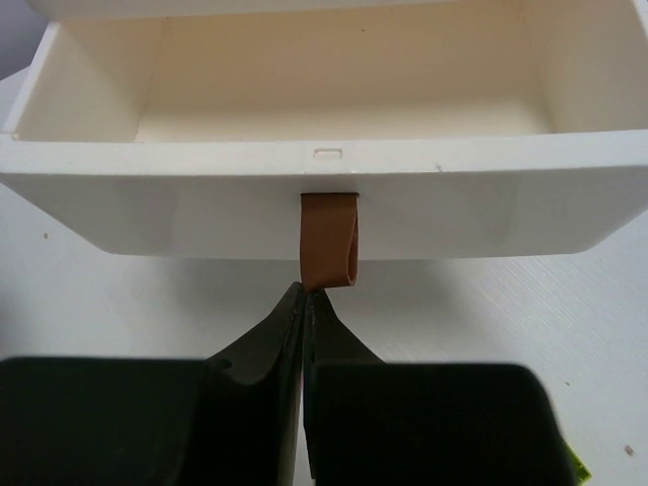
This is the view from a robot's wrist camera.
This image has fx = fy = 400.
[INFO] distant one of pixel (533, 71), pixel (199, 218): Pixel (533, 71)
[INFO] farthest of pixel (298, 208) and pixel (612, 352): Pixel (612, 352)
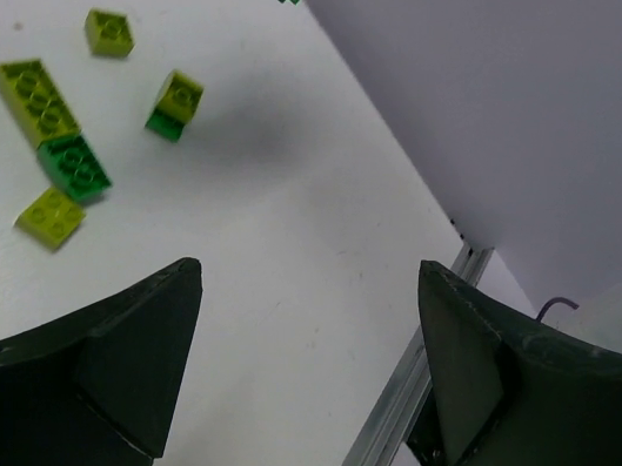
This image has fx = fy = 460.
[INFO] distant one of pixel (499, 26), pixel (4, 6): Pixel (499, 26)
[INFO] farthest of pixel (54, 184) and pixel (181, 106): Pixel (181, 106)
